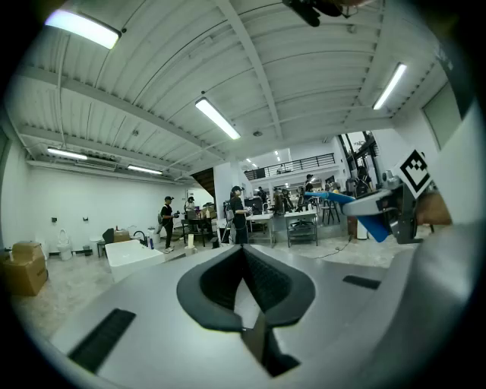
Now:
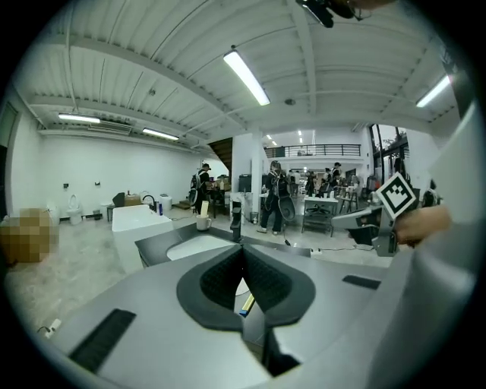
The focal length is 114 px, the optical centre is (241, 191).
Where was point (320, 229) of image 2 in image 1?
[306, 240]
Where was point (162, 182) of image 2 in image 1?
[149, 216]
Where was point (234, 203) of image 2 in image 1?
[221, 229]
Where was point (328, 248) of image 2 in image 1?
[314, 257]
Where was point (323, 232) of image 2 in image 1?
[308, 243]
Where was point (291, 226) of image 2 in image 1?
[278, 242]
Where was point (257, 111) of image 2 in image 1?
[232, 143]
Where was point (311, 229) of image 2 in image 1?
[297, 242]
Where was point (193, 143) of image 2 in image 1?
[176, 175]
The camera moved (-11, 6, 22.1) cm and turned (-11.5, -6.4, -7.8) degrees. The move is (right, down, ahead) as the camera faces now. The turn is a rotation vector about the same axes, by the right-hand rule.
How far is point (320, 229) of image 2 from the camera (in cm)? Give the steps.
Match in image 1: (306, 240)
Lens distortion: too large to triangulate
Depth by eye ≈ 238.9 cm
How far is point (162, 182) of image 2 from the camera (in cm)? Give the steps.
Match in image 1: (149, 216)
Lens distortion: too large to triangulate
Depth by eye ≈ 405.1 cm
